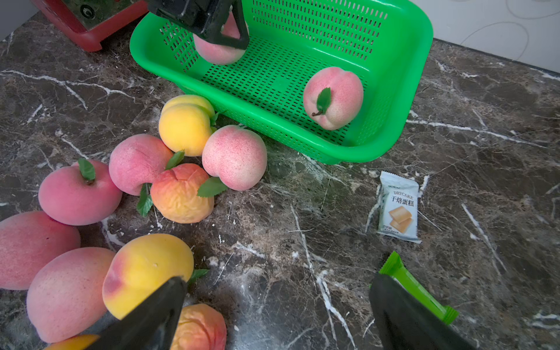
**What would it take, sideways and vertically, for the arm to point at the peach at (343, 82)?**
8.0 cm right and 7.3 cm up

**Alignment to the green basket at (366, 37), two components please: lateral and vertical.**
14.3 cm right and 13.1 cm up

**Would a move to the left bring the gripper in line with the leaf at (178, 157)?**
yes

**Estimate how far from the lens the green basket is.**
32.8 cm

